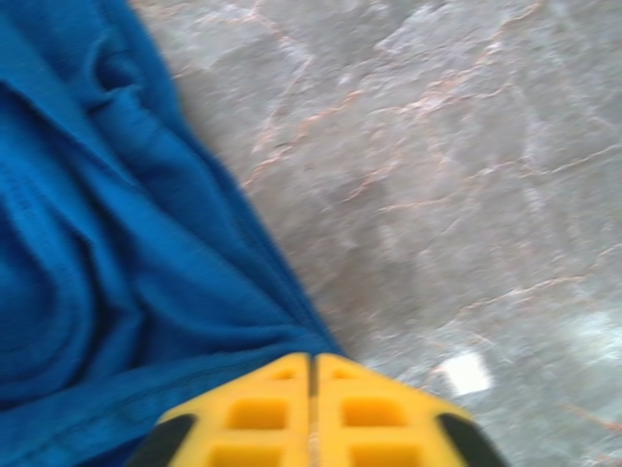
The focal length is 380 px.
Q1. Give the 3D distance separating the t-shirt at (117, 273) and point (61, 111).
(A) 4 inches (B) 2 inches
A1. (B) 2 inches

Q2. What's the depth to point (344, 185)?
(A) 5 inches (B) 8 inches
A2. (A) 5 inches

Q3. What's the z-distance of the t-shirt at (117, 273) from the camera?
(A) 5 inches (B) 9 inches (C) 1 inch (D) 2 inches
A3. (A) 5 inches

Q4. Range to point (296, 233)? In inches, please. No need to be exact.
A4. 5 inches.

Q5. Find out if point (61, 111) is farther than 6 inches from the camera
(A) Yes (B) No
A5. (B) No

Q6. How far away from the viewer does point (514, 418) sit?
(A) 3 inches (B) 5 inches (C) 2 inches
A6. (B) 5 inches

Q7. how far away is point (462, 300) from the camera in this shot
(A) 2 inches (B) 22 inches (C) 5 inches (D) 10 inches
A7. (C) 5 inches

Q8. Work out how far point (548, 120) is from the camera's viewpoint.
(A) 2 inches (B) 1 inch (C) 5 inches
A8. (C) 5 inches

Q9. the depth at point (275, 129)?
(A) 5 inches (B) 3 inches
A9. (A) 5 inches

